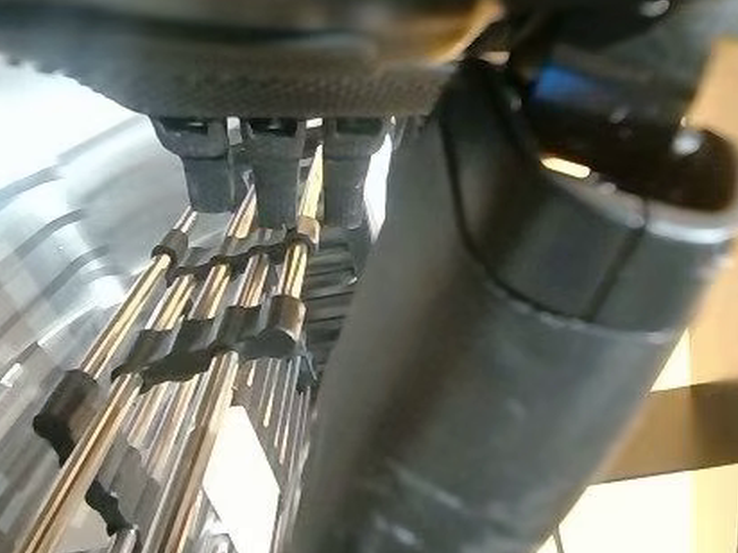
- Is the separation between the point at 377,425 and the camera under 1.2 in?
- nope
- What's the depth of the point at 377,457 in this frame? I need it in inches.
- I'd estimate 2.4 in.
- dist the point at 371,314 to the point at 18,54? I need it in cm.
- Around 4.9 cm.
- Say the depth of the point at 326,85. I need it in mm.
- The camera is 67 mm from the point at 326,85.
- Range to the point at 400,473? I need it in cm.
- The camera is 6.1 cm from the point at 400,473.
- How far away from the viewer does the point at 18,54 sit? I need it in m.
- The depth is 0.058 m.
